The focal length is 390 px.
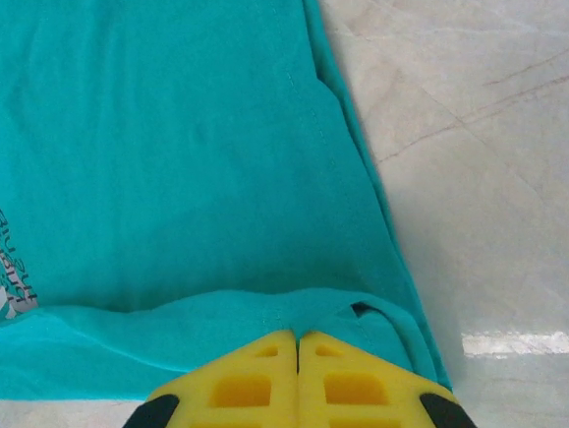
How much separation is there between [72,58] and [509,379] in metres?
0.243

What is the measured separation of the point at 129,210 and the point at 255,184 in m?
0.086

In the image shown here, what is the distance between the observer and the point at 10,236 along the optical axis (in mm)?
290

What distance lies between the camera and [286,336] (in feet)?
0.285

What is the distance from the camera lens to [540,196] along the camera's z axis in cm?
11.2

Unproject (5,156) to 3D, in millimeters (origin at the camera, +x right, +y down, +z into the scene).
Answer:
(-188, -39, 261)

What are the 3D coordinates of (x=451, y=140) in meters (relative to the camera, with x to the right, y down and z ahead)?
(0.053, -0.023, 0.120)

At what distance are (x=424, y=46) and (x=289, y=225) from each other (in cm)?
8.1

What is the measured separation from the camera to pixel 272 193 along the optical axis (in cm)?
15.9

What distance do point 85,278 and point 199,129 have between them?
5.85 inches

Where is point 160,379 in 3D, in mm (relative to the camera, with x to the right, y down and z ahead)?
(-73, 98, 231)

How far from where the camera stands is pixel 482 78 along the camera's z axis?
4.36 inches

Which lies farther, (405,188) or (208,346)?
(208,346)

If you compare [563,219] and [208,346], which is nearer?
[563,219]

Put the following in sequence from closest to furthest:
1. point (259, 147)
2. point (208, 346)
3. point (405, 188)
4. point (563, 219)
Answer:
point (563, 219) < point (405, 188) < point (259, 147) < point (208, 346)

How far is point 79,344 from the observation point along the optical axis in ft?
0.868

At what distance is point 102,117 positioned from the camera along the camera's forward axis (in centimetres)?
19.9

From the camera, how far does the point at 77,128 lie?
21.3 centimetres

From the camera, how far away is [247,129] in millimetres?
156

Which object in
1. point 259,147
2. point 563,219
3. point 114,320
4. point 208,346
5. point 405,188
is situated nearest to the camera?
point 563,219

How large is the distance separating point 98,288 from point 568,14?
0.866ft

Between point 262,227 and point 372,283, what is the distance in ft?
0.170

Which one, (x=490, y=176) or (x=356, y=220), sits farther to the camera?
(x=356, y=220)
